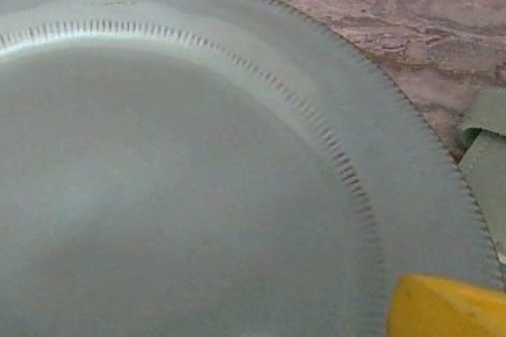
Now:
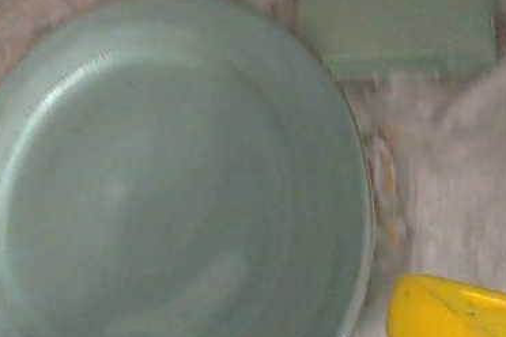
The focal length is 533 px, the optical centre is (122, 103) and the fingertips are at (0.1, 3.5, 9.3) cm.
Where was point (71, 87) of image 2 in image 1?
[112, 40]
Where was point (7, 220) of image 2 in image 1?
out of view
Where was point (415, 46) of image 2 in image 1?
out of view
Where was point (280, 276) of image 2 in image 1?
out of view
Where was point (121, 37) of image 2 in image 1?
[217, 32]
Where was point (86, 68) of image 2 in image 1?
[147, 34]
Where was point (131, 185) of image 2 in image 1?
[105, 206]
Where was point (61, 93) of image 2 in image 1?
[95, 37]
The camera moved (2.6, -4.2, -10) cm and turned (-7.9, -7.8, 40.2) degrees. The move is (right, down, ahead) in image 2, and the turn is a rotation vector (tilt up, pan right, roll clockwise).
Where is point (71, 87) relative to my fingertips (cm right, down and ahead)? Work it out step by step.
Same point in image 1: (112, 40)
Lens distortion: small
With the camera's turn undone = (112, 40) rotated by (7.9, 7.8, -40.2) degrees = (115, -33)
Disparity in y = -33 - 87 = -120 px
Pixels from centre = -33 - 103 = -136 px
Depth = (focal length * move down - pixels from centre * move ahead) / disparity = (533 * (-4.2) - (-136) * (-10)) / (-120) = (-2238.6 - 1360) / (-120) = -3598.6 / (-120) = 30.0 cm
Right of the camera = (x - centre x) * depth / focal length = (71 - 122) * 30.0 / 533 = -2.9 cm
Down from the camera = (y - centre y) * depth / focal length = (87 - 103) * 30.0 / 533 = -0.9 cm
Offset = (right, down, depth) - fingertips = (-2.9, -0.9, 30.0) - (0.1, 3.5, 9.3) = (-3.0, -4.4, 20.7) cm
Between the fingers? no
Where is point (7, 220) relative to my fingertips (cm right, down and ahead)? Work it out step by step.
Same point in image 1: out of view, so can't triangulate
Depth by eye ≈ 29.9 cm
Right of the camera = (x - centre x) * depth / focal length = (7 - 122) * 29.9 / 533 = -6.5 cm
Down from the camera = (y - centre y) * depth / focal length = (220 - 103) * 29.9 / 533 = 6.6 cm
Offset = (right, down, depth) - fingertips = (-6.5, 6.6, 29.9) - (0.1, 3.5, 9.3) = (-6.6, 3.1, 20.6) cm
Between the fingers? no
